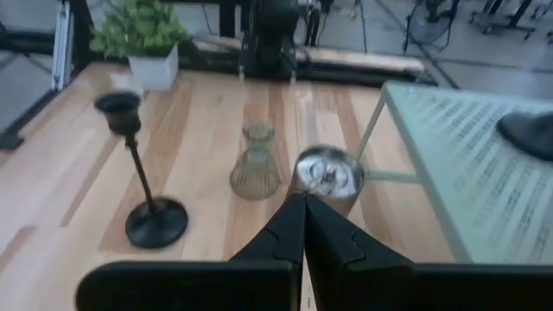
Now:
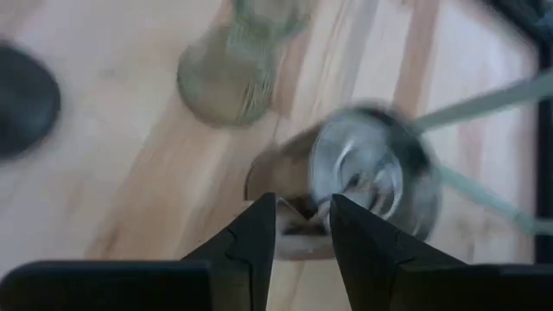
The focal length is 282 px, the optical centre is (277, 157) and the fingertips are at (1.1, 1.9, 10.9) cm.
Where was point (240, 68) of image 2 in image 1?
[258, 167]
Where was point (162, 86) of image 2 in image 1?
[226, 191]
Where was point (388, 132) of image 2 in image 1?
[326, 154]
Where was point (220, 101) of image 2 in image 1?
[255, 187]
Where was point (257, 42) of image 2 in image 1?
[260, 150]
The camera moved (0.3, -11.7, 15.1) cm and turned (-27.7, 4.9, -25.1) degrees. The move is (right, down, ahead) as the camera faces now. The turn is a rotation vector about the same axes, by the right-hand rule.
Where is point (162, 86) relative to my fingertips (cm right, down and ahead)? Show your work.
Match in image 1: (226, 191)
Lens distortion: small
With the camera's turn undone = (226, 191) rotated by (27.7, -4.9, 25.1) degrees = (217, 19)
Parallax in y = 19 - 86 = -67 px
Pixels from centre = 19 - 157 = -138 px
Depth = (focal length · move down - pixels from centre · move ahead) / parallax = (282 · (-11.7) - (-138) · 15.1) / (-67) = (-3299.4 - (-2083.8)) / (-67) = -1215.6 / (-67) = 18.1 cm
Right of the camera = (x - centre x) · depth / focal length = (162 - 277) · 18.1 / 282 = -7.4 cm
Down from the camera = (y - centre y) · depth / focal length = (86 - 157) · 18.1 / 282 = -4.6 cm
Offset = (right, down, depth) - fingertips = (-7.4, -4.6, 18.1) - (1.1, 1.9, 10.9) = (-8.5, -6.5, 7.2) cm
Between the fingers? no
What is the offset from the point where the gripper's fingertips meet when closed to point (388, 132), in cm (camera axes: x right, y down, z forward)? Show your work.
Match in image 1: (326, 154)
Lens distortion: small
With the camera's turn undone = (326, 154) rotated by (27.7, -4.9, 25.1) degrees = (334, 30)
Parallax in y = 30 - 132 = -102 px
Pixels from centre = 30 - 157 = -127 px
Depth = (focal length · move down - pixels from centre · move ahead) / parallax = (282 · (-11.7) - (-127) · 15.1) / (-102) = (-3299.4 - (-1917.7)) / (-102) = -1381.7 / (-102) = 13.5 cm
Right of the camera = (x - centre x) · depth / focal length = (388 - 277) · 13.5 / 282 = 5.3 cm
Down from the camera = (y - centre y) · depth / focal length = (132 - 157) · 13.5 / 282 = -1.2 cm
Offset = (right, down, depth) - fingertips = (5.3, -1.2, 13.5) - (1.1, 1.9, 10.9) = (4.2, -3.1, 2.6) cm
Between the fingers? no
